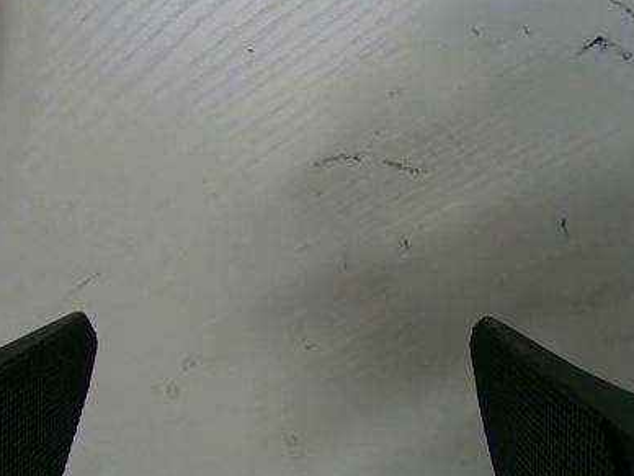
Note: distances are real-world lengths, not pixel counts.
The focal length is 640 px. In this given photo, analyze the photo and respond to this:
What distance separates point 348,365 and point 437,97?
0.100m

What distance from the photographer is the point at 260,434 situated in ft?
0.825

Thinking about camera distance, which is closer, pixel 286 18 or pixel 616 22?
pixel 616 22

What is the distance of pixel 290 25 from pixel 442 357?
0.403ft

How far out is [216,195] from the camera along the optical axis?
22.6cm

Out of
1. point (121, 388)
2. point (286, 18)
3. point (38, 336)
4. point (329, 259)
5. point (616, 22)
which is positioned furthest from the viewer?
point (121, 388)

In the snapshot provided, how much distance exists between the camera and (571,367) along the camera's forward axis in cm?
10.8

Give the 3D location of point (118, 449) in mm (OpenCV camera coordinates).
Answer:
(-85, 90, 270)

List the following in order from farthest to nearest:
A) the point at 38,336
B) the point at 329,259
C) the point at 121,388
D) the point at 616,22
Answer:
the point at 121,388 > the point at 329,259 > the point at 616,22 > the point at 38,336

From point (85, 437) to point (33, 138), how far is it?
0.423 ft

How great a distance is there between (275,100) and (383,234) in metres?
0.057

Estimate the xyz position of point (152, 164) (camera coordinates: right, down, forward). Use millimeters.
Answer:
(-59, -26, 228)

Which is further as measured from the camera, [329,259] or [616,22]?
[329,259]

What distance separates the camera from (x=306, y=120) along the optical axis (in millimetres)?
211

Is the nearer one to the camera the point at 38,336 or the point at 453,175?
the point at 38,336

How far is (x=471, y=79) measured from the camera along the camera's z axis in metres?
0.196

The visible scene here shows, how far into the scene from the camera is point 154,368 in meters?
0.254

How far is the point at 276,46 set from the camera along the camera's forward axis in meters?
0.207

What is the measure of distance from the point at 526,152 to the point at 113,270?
155 millimetres

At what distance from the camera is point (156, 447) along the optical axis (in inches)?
10.44

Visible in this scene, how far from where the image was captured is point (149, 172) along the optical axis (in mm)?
229

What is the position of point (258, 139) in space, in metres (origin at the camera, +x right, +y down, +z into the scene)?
(-0.020, -0.033, 0.217)

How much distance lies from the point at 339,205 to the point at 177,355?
0.297ft
